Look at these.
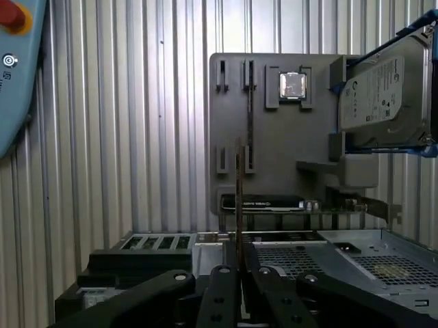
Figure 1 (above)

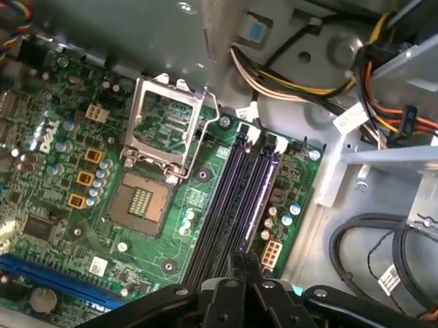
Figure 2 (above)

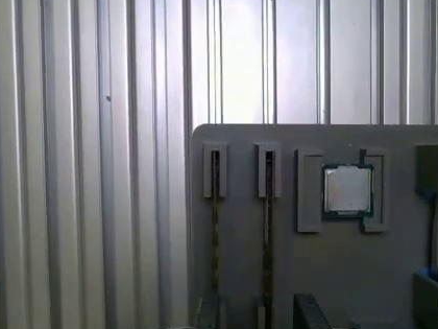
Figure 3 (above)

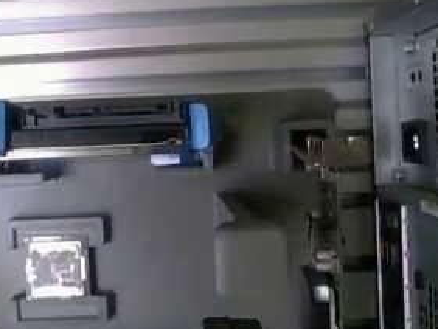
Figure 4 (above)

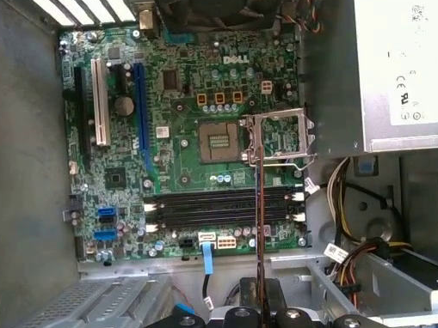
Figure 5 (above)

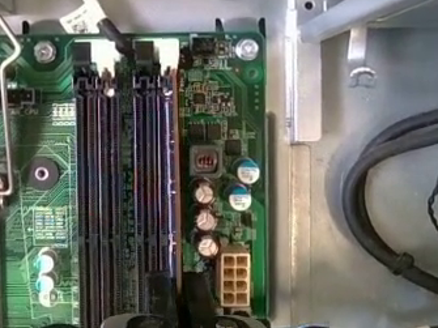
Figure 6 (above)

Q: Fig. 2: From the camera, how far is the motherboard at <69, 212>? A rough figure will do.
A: ~9 inches
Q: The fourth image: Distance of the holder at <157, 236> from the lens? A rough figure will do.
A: ~15 inches
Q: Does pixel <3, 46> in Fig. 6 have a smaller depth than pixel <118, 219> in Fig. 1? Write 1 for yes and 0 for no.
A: 1
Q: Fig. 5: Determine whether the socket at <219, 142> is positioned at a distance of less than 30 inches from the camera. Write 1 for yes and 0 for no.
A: 1
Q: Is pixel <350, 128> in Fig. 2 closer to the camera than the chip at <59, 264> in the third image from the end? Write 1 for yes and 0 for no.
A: 1
